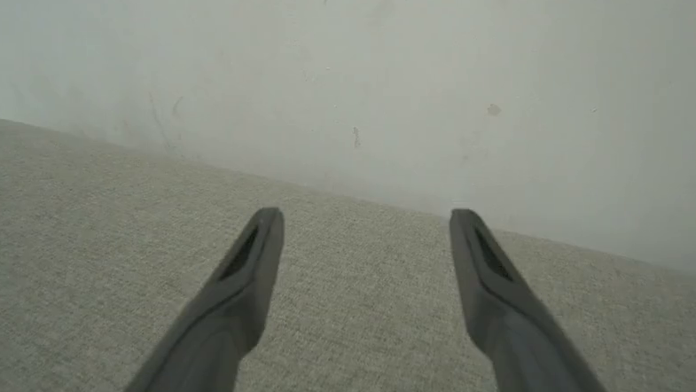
What's the camera's distance to the spot at (594, 144)? 0.326 metres
Compute the depth of the spot at (113, 74) in camera coordinates. 0.522 metres
Tell me how much more distant the spot at (267, 20) is than the spot at (641, 274). 0.161 metres
What depth does the camera see the spot at (308, 194) at? 0.301 metres
